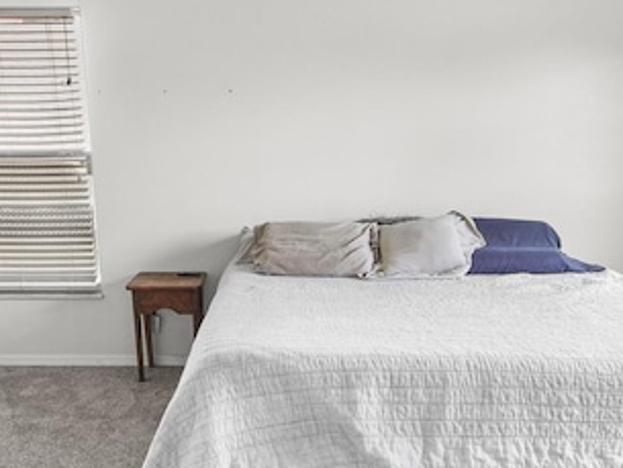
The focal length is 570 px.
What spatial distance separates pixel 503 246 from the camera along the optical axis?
3.07 m

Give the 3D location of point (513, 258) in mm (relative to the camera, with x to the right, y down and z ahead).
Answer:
(1012, 141, 2938)

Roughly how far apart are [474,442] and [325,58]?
7.63ft

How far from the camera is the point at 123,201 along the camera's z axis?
3.30 m

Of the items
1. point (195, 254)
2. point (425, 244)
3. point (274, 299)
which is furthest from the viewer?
point (195, 254)

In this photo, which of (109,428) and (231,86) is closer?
(109,428)

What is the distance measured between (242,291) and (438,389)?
105 cm

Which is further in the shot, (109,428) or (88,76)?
(88,76)

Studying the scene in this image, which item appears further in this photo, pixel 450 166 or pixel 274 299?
pixel 450 166

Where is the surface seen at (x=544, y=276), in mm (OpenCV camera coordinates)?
(1119, 224, 2811)

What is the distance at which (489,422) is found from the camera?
157 centimetres

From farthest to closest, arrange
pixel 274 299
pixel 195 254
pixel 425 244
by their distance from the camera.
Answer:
1. pixel 195 254
2. pixel 425 244
3. pixel 274 299

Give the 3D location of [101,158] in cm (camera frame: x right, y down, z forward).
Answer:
(-120, -41, 327)

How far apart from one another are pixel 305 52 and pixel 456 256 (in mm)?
1386

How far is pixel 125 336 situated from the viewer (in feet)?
11.1

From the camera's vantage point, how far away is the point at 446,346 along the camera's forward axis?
5.56ft

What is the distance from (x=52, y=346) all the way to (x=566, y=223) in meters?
3.15

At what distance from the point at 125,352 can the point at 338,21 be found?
2.26 metres

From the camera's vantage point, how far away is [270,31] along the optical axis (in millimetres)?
3256

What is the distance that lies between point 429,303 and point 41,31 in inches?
99.8

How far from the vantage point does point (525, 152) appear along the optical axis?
3355 mm

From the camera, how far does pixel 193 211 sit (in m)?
3.33

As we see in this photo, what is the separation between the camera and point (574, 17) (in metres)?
3.29
